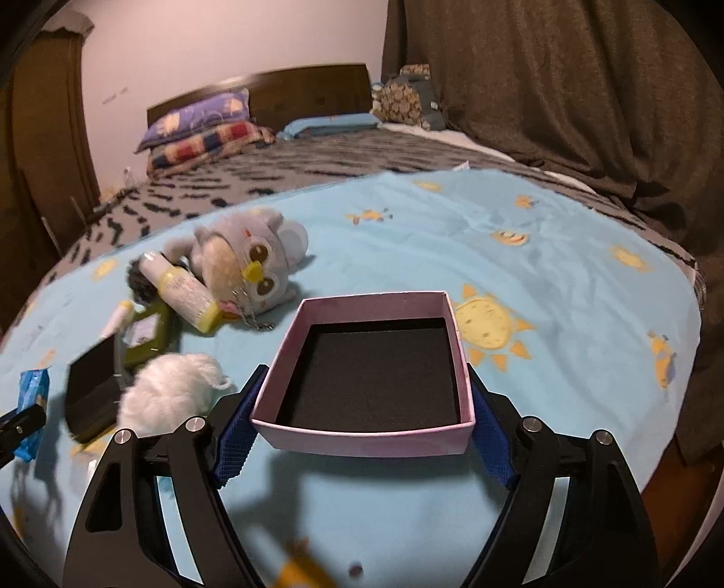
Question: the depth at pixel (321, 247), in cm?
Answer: 26.9 cm

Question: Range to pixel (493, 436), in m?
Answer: 0.068 m

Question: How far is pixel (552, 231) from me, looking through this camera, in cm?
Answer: 28.7 cm

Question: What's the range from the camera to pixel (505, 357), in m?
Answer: 0.139 m

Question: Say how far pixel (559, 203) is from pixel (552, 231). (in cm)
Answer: 15.9 cm

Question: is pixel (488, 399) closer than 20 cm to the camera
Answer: yes

